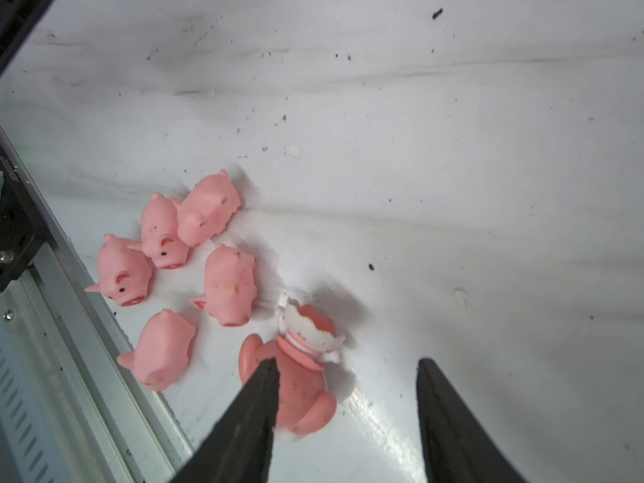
Operator: Shift needed to aim at the pink-and-white toy seen at (306, 386), excluding any forward motion?
Robot: 0.7 inches to the left and 2.3 inches down, then it's aligned.
Operator: how far do the fingers have to go forward to get to the pink-and-white toy seen at (306, 386)
Robot: It's 1.4 inches.
